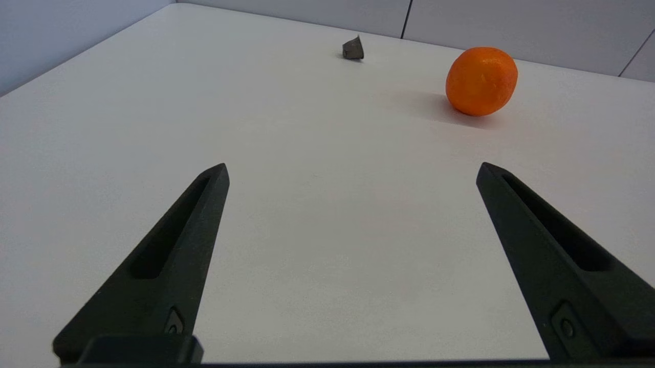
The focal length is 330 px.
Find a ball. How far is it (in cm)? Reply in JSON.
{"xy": [481, 81], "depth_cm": 35.3}
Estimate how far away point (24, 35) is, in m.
0.327
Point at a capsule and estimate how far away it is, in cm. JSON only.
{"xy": [353, 48], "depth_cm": 47.3}
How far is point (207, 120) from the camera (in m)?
0.319
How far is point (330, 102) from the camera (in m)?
0.377
